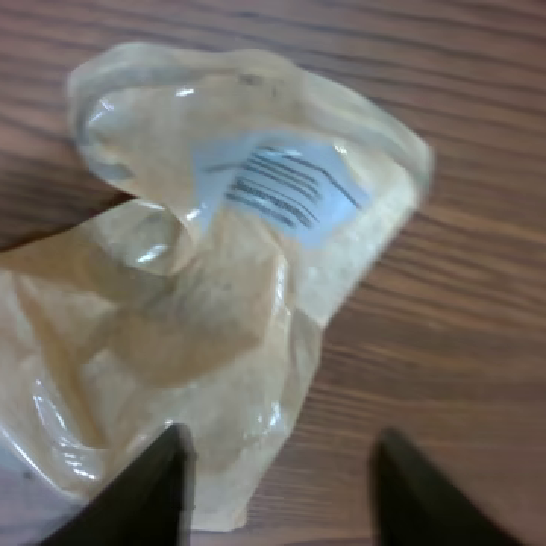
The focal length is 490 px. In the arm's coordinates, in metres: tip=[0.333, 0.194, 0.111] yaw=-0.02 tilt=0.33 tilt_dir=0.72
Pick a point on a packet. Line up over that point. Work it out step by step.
Packet: at (134, 326)
Where the gripper would land: (228, 336)
Gap right in the picture ~ -0.029 m
Gap up in the picture ~ 0.003 m
Picture right, in the arm's axes = (cos(yaw), sin(yaw)) = (cos(-0.02), sin(-0.02)) = (1.000, -0.020)
Picture up, in the arm's axes = (-sin(yaw), cos(yaw)) = (0.020, 1.000)
Move = gap right * picture right + gap up * picture up = -0.029 * (1.000, -0.020) + 0.003 * (0.020, 1.000) = (-0.029, 0.004) m
Goal = tip + move = (0.333, 0.194) + (-0.029, 0.004) = (0.304, 0.198) m
Length of the move = sqrt((-0.029)**2 + 0.004**2) = 0.029 m
Lined up before moving (within 0.02 m)? 0.029 >= 0.02, so no
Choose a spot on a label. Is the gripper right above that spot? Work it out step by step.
Label: at (275, 175)
Where the gripper would land: (228, 336)
Gap right in the picture ~ 0.016 m
Gap up in the picture ~ 0.051 m
Picture right, in the arm's axes = (cos(yaw), sin(yaw)) = (cos(-0.02), sin(-0.02)) = (1.000, -0.020)
Picture up, in the arm's axes = (-sin(yaw), cos(yaw)) = (0.020, 1.000)
Move = gap right * picture right + gap up * picture up = 0.016 * (1.000, -0.020) + 0.051 * (0.020, 1.000) = (0.017, 0.051) m
Goal = tip + move = (0.333, 0.194) + (0.017, 0.051) = (0.350, 0.245) m
Length of the move = sqrt(0.017**2 + 0.051**2) = 0.054 m
Lined up (within 0.02 m)? 0.054 >= 0.02, so no
